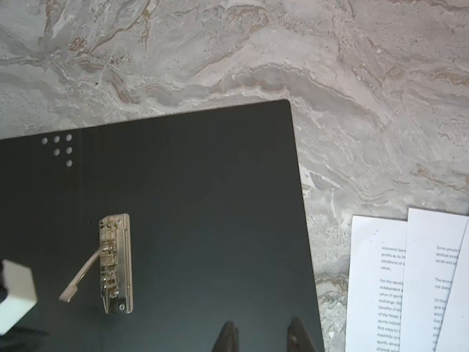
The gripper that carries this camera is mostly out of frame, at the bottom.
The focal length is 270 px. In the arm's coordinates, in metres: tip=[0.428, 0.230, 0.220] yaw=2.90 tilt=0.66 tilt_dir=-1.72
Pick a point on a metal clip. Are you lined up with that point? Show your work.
Metal clip: pixel (113, 252)
Going straight down, the gripper lands at: (270, 269)
Error right in the picture ≈ -0.174 m
Error up in the picture ≈ 0.017 m
Picture right, in the arm's axes = (cos(yaw), sin(yaw)) = (cos(2.90), sin(2.90)) = (-0.971, 0.239)
Picture up, in the arm's axes = (-sin(yaw), cos(yaw)) = (-0.239, -0.971)
Move = error right × picture right + error up × picture up = -0.174 × (-0.971, 0.239) + 0.017 × (-0.239, -0.971) = (0.165, -0.058) m
Goal = tip + move = (0.428, 0.230) + (0.165, -0.058) = (0.593, 0.172) m
Length of the move = √(0.165² + (-0.058)²) = 0.175 m
Lined up (within 0.02 m)? 0.175 ≥ 0.02, so no
